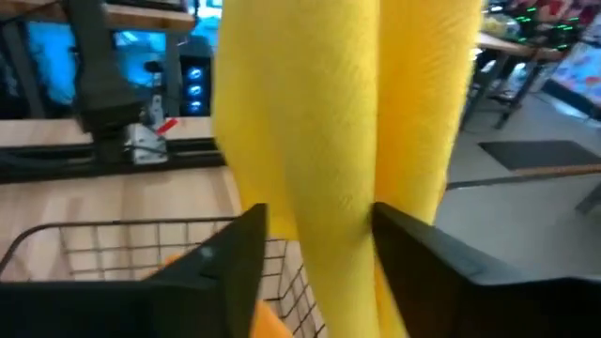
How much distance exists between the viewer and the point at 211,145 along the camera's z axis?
0.604m

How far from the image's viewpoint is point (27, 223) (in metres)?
0.414

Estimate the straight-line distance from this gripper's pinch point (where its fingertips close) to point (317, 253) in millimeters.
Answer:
15

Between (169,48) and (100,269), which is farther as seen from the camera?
(169,48)

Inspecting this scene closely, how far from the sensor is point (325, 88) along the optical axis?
0.092m

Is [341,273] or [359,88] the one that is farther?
[341,273]

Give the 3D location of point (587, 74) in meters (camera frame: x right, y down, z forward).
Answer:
(3.180, -1.028, 3.347)

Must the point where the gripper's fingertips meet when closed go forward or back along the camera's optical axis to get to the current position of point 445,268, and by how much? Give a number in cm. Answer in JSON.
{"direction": "back", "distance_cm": 4.5}

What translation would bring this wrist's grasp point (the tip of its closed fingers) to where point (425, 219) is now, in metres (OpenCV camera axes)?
(0.037, 0.001, 0.005)

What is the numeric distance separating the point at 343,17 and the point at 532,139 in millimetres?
3722

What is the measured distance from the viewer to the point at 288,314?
1.257 ft

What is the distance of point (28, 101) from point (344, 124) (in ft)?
5.863

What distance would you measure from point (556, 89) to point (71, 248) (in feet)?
15.689

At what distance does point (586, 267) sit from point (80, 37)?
247.2 cm

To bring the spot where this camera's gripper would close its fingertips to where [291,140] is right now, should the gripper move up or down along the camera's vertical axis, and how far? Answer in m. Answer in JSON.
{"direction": "up", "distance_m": 0.028}

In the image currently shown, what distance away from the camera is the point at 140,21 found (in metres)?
1.279

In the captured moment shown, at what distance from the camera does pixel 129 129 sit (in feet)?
1.674

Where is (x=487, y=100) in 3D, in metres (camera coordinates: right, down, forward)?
(1.983, -0.704, 3.194)

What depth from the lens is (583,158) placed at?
284.4cm

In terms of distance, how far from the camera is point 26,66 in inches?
49.45

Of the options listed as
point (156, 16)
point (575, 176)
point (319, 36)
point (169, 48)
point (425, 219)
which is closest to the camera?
point (319, 36)

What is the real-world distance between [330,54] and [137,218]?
45.7 cm

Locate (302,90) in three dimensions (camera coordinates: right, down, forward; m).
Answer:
(0.001, -0.024, 0.094)

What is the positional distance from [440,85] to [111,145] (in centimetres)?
52.1

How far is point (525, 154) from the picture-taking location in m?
2.704

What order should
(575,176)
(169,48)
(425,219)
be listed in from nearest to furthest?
1. (425,219)
2. (169,48)
3. (575,176)

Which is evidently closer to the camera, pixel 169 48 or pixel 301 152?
pixel 301 152
